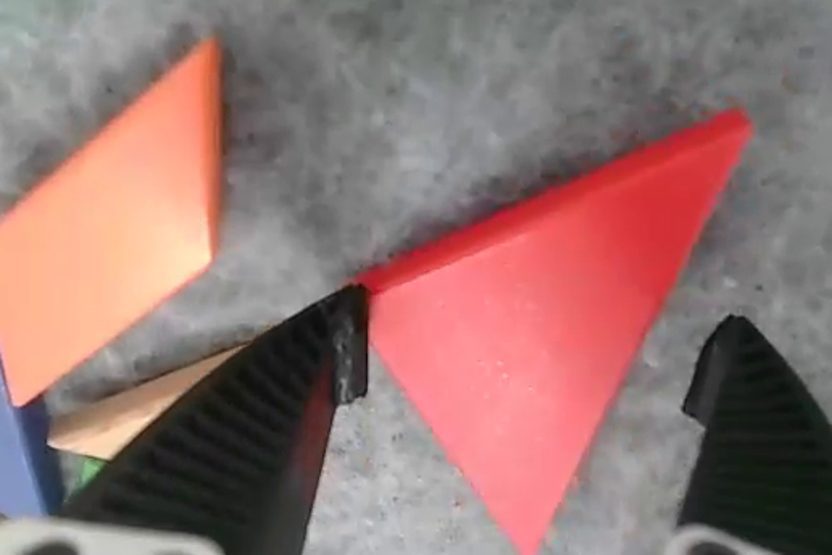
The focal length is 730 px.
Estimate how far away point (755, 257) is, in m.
0.121
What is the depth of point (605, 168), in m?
0.109
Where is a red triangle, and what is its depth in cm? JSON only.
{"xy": [511, 321], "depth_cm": 11.9}
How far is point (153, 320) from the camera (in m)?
0.132
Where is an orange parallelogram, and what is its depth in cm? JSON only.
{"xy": [118, 228], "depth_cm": 10.8}
